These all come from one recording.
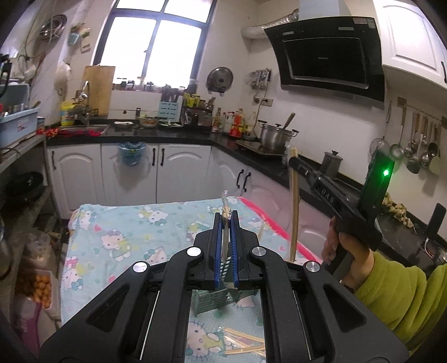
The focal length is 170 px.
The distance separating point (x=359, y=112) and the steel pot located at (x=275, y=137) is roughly 646 millimeters.
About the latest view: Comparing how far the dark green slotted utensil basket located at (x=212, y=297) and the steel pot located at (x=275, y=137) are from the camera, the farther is the steel pot.
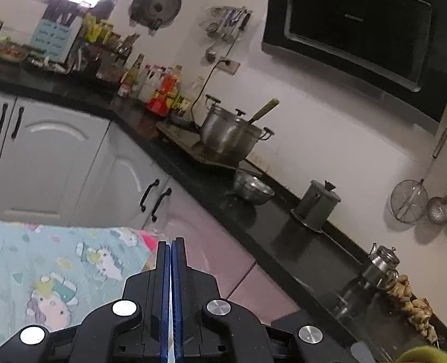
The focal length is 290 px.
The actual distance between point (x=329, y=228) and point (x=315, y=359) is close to 1145 millimeters.
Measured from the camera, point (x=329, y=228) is 1120 millimeters away.
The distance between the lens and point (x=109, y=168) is 1119 millimeters.
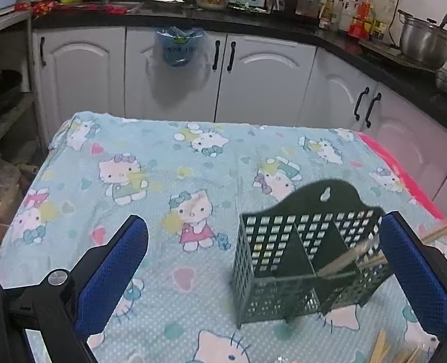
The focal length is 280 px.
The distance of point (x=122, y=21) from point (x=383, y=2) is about 1447 millimeters.
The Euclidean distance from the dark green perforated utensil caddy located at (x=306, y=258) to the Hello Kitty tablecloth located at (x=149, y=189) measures 290 millimeters.
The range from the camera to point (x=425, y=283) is 69 millimeters.
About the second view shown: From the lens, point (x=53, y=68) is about 1148 millimeters away.
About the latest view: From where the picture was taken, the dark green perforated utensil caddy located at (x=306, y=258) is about 265 millimeters away.
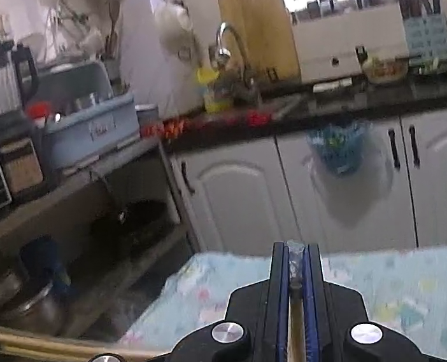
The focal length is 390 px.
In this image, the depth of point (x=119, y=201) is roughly 1672 millimeters.
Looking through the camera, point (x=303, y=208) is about 1327 millimeters away.
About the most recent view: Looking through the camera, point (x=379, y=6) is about 1451 millimeters away.
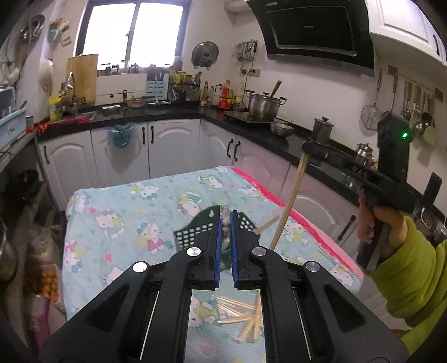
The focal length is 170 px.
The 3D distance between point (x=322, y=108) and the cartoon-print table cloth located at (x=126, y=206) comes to 1294 millimeters.
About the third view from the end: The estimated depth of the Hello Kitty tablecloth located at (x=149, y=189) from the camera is 464 millimeters.
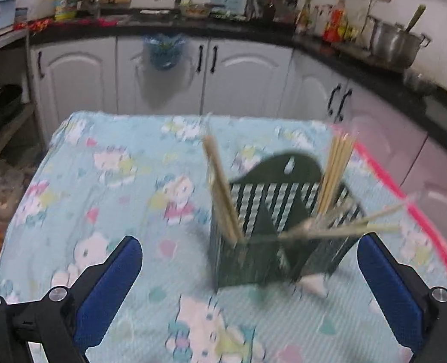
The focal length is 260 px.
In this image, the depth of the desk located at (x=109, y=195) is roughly 418 millimeters.
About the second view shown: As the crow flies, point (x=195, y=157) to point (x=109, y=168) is 425 millimeters.
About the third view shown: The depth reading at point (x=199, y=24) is 988 millimeters.
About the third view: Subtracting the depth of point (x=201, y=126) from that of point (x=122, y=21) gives 276 millimeters.
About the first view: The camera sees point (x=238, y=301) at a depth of 348 millimeters.
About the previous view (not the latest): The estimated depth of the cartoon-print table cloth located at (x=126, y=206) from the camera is 517 millimeters.
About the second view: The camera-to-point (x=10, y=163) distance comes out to 900 millimeters.
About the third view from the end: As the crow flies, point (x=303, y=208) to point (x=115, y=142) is 693 millimeters.
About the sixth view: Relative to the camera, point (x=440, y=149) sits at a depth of 483 millimeters.
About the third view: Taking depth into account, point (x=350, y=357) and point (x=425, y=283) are 279 millimeters apart.
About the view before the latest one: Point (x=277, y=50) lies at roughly 1045 millimeters from the camera.
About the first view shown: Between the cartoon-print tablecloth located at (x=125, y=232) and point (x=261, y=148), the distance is 878 millimeters.
